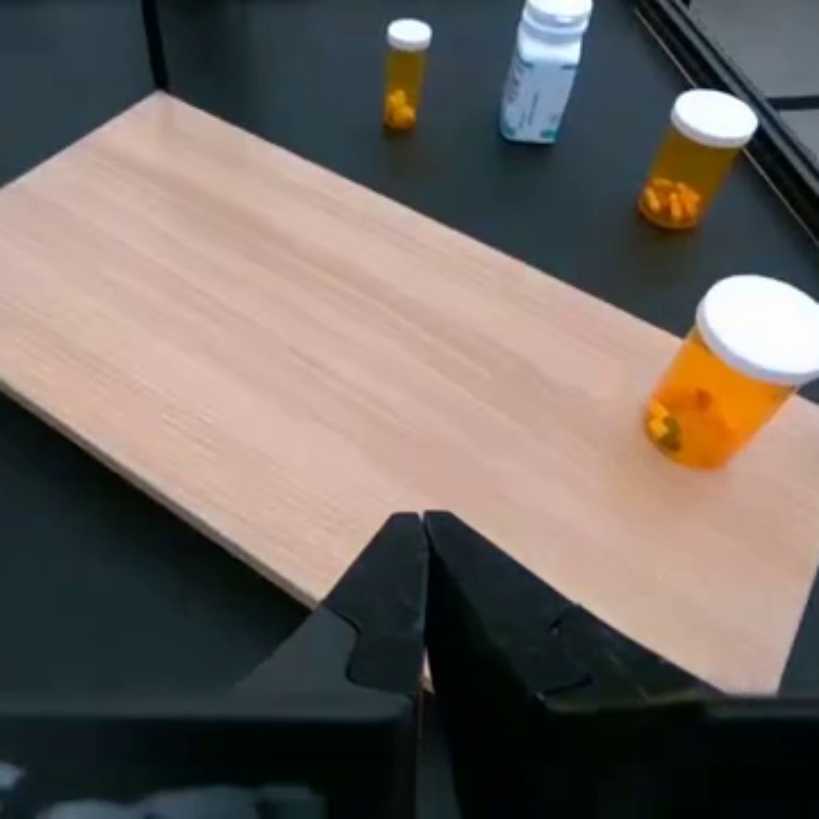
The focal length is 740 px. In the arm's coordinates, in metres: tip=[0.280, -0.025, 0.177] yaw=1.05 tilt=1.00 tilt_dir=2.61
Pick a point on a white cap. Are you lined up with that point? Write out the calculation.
White cap: pixel (765, 328)
Where the gripper would land, going straight down: (366, 786)
Offset right in the image ≈ 0.132 m
Offset up in the image ≈ 0.122 m
Image right, in the arm's axes = (cos(yaw), sin(yaw)) = (cos(1.05), sin(1.05)) = (0.498, 0.867)
Image up, in the arm's axes = (-sin(yaw), cos(yaw)) = (-0.867, 0.498)
Move = offset right * image right + offset up * image up = 0.132 * (0.498, 0.867) + 0.122 * (-0.867, 0.498) = (-0.040, 0.175) m
New position = tip + move = (0.280, -0.025) + (-0.040, 0.175) = (0.240, 0.150) m
Distance to move = sqrt((-0.040)^2 + 0.175^2) = 0.180 m
Lined up (within 0.02 m)? 0.180 >= 0.02, so no
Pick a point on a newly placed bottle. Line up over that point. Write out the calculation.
Newly placed bottle: pixel (522, 123)
Where the gripper would land, going straight down: (366, 786)
Offset right in the image ≈ 0.104 m
Offset up in the image ≈ 0.389 m
Image right, in the arm's axes = (cos(yaw), sin(yaw)) = (cos(1.05), sin(1.05)) = (0.498, 0.867)
Image up, in the arm's axes = (-sin(yaw), cos(yaw)) = (-0.867, 0.498)
Move = offset right * image right + offset up * image up = 0.104 * (0.498, 0.867) + 0.389 * (-0.867, 0.498) = (-0.285, 0.284) m
New position = tip + move = (0.280, -0.025) + (-0.285, 0.284) = (-0.005, 0.259) m
Distance to move = sqrt((-0.285)^2 + 0.284^2) = 0.402 m
Lined up before moving (within 0.02 m)? 0.402 >= 0.02, so no
